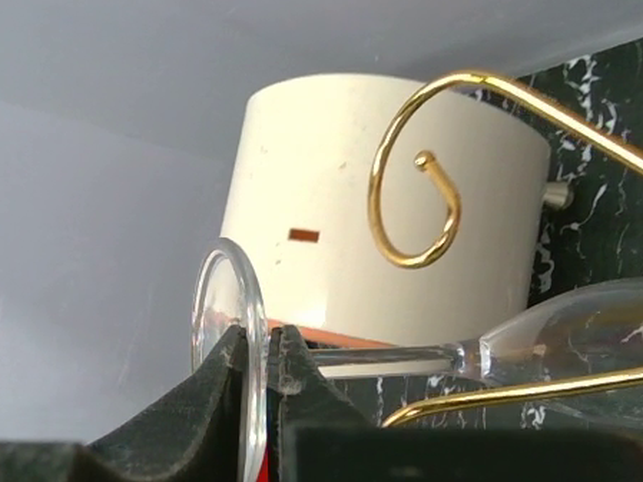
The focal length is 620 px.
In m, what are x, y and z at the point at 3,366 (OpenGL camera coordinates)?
(-0.433, -0.171, -0.814)

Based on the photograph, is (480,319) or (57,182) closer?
(480,319)

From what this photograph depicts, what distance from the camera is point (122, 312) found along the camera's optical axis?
916 mm

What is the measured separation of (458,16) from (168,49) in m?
0.311

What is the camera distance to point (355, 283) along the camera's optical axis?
1.235ft

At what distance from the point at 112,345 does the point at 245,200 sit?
1.834ft

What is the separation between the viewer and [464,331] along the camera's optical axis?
39.5 cm

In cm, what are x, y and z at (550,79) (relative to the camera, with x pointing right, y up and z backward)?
(20.2, 14.3, -56.4)

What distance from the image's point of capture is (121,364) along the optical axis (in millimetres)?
909

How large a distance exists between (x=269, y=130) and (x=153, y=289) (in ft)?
1.904

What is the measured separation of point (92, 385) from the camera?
881 millimetres

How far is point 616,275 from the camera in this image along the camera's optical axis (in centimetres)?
47.9

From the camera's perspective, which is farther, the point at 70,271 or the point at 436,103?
the point at 70,271

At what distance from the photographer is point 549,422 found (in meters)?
0.491

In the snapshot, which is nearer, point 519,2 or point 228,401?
point 228,401

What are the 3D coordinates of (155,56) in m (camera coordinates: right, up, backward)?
(-0.184, 0.204, -0.685)

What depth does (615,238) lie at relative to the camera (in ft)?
1.591

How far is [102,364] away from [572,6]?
74.6cm

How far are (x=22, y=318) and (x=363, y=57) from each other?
57.6cm

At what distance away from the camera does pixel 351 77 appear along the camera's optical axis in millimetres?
402

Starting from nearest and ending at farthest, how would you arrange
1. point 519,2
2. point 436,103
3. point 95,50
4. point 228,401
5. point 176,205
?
1. point 228,401
2. point 436,103
3. point 519,2
4. point 95,50
5. point 176,205

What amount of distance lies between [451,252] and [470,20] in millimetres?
247

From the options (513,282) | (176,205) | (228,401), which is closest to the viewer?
(228,401)
